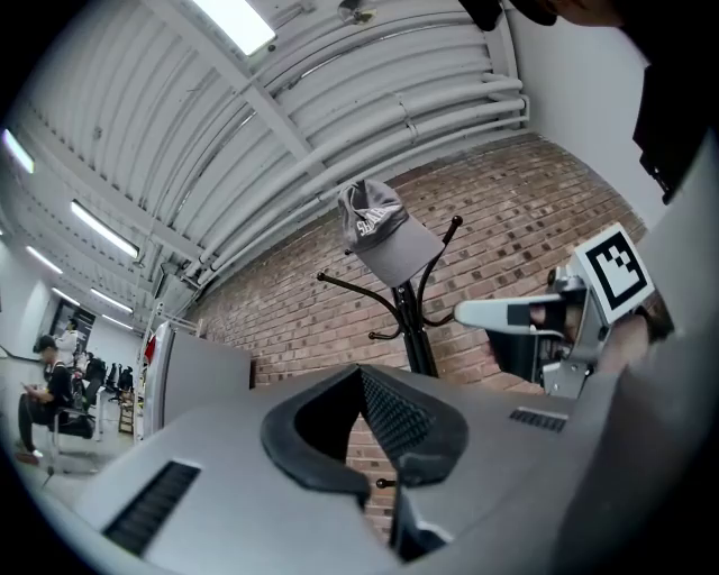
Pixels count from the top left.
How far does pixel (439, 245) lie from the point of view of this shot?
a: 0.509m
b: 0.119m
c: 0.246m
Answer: c
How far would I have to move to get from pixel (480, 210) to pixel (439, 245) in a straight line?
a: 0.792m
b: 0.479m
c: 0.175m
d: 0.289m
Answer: a
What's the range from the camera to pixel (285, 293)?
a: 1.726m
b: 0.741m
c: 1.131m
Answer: c
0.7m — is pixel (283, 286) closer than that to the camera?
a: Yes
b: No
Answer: b
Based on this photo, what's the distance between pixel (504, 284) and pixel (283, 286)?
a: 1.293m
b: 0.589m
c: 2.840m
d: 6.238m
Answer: a
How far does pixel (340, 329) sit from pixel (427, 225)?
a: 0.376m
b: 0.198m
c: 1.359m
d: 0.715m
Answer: d
